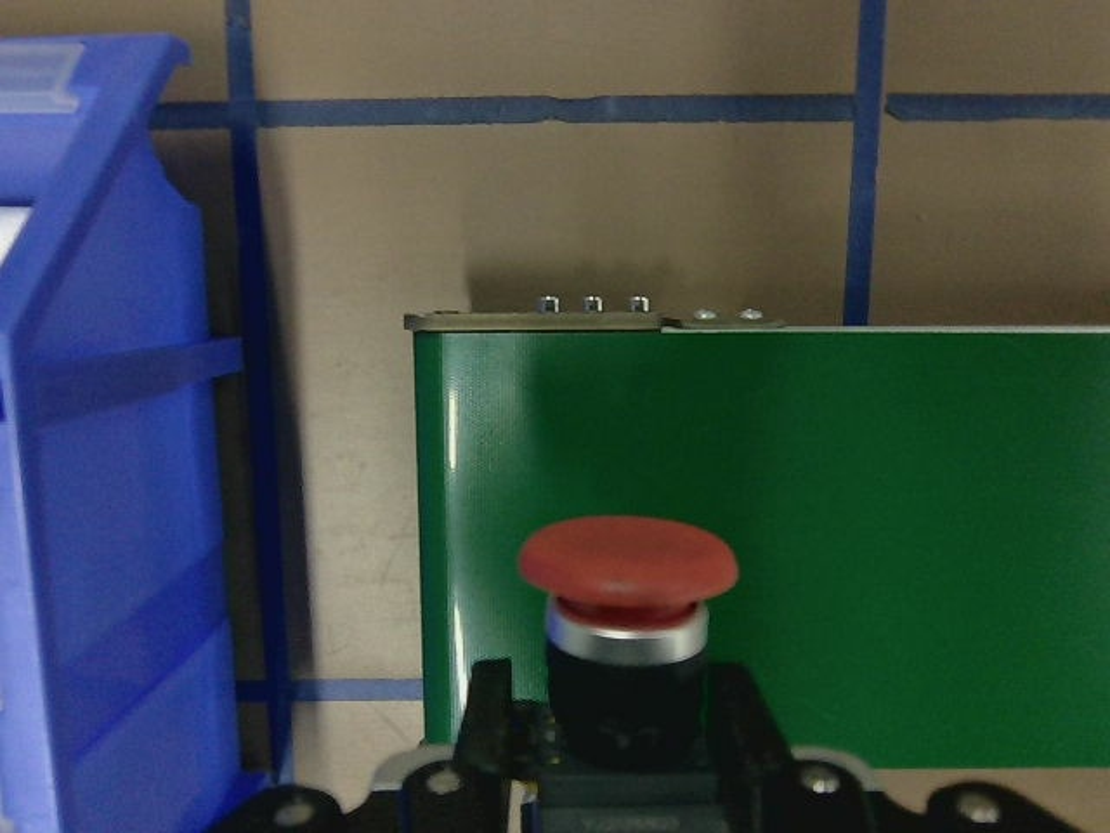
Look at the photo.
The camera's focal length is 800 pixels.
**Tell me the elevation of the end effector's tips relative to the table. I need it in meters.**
0.175

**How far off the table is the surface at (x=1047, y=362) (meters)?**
0.069

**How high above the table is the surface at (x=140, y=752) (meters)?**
0.082

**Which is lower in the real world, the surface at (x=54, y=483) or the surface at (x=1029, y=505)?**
surface at (x=1029, y=505)

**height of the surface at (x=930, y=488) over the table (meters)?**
0.068

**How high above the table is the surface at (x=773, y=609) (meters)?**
0.068

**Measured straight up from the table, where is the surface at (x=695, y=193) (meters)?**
0.000

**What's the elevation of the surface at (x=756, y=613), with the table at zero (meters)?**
0.069

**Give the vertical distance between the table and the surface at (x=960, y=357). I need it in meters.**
0.069

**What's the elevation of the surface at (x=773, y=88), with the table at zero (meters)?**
0.000

